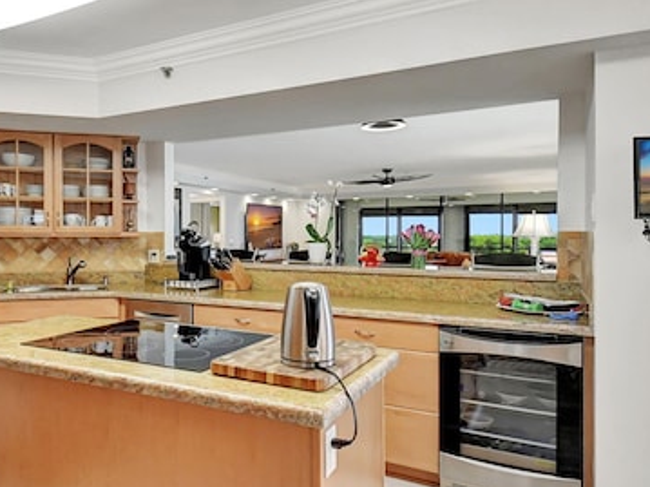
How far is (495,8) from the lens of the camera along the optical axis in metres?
2.60

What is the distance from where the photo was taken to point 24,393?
5.53ft

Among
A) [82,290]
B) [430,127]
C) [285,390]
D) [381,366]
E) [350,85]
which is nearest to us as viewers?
[285,390]

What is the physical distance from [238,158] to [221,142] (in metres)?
1.25

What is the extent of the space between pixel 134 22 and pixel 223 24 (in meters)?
0.47

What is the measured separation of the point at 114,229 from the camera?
410 centimetres

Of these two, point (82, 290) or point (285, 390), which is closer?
point (285, 390)

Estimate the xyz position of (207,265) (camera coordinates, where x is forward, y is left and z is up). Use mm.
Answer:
(4117, 898, -164)

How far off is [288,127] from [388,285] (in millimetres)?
1355

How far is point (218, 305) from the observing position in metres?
3.47

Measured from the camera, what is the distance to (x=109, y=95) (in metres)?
3.47

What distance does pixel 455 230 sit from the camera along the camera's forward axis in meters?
13.9

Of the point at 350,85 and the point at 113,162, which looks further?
the point at 113,162

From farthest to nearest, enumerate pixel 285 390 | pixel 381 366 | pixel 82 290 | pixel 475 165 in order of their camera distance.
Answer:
pixel 475 165 → pixel 82 290 → pixel 381 366 → pixel 285 390

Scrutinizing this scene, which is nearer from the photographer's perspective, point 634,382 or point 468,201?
point 634,382

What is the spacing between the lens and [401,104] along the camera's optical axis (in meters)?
3.42

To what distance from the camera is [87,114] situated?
348 centimetres

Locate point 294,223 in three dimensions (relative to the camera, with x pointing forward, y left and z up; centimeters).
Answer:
(1345, 80, 47)

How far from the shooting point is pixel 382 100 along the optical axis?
3.32 meters

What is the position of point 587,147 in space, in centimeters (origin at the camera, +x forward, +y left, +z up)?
(324, -135, 50)

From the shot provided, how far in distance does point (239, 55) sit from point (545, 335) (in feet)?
6.88

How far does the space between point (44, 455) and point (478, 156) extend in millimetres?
7251

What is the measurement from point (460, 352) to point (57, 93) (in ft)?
9.33
